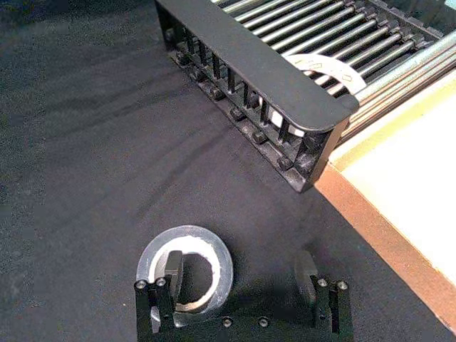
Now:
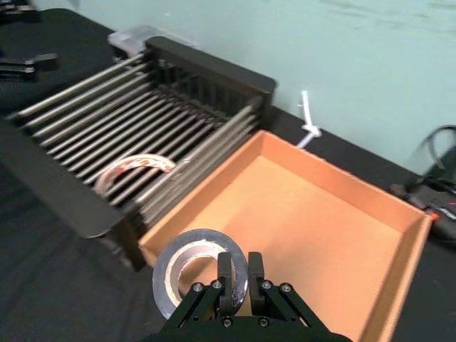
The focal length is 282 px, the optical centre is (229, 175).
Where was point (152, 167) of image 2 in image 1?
[322, 74]
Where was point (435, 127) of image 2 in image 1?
out of view
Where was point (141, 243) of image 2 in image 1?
[330, 159]
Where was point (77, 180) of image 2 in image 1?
[277, 54]
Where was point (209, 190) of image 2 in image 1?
[409, 116]
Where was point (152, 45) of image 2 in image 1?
out of view
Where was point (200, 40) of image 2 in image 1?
out of view
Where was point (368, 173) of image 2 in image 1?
out of view
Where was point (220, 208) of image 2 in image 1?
[408, 143]
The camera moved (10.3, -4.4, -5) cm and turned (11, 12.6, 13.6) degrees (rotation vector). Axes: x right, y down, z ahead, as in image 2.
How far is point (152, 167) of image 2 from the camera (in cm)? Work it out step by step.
Match in image 1: (322, 74)
Lens distortion: small
Without the rotation = (322, 74) rotated by (-11, -12.6, -13.6) degrees = (237, 124)
Parallax in x = 237 - 152 = 85 px
Pixels from centre = 237 - 229 = 8 px
Depth = (focal length * move right - pixels from centre * move ahead) / parallax = (282 * 10.3 - 8 * (-5)) / 85 = (2904.6 - (-40)) / 85 = 2944.6 / 85 = 34.6 cm
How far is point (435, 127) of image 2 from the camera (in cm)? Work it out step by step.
Match in image 1: out of view, so can't triangulate
Depth by eye ~ 32.3 cm
